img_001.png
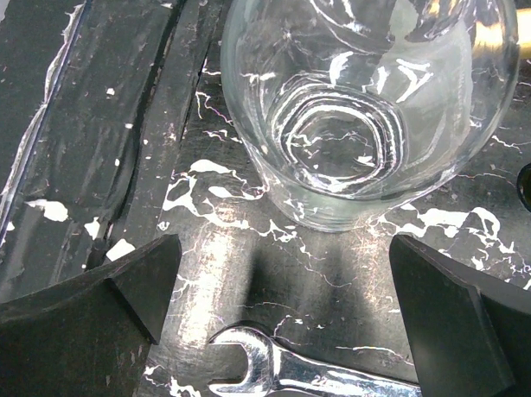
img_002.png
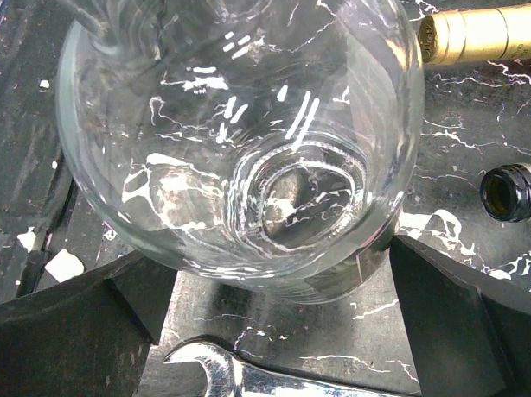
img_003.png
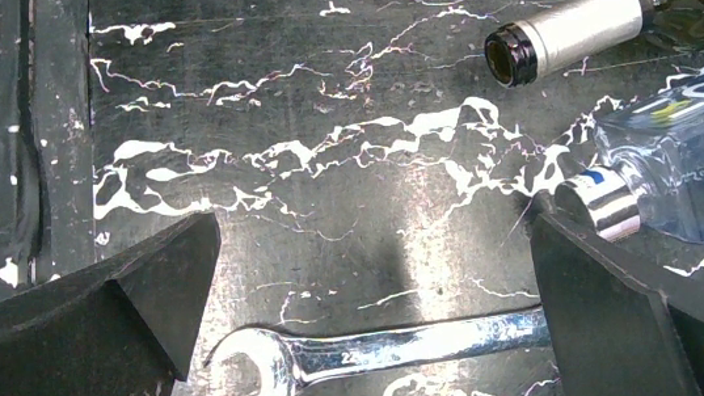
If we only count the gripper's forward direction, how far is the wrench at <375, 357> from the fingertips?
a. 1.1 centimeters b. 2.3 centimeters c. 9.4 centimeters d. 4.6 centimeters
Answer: b
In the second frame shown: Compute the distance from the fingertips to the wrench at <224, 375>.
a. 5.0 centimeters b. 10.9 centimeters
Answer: b
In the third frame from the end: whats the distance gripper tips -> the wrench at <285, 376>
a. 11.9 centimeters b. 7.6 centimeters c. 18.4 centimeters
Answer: a
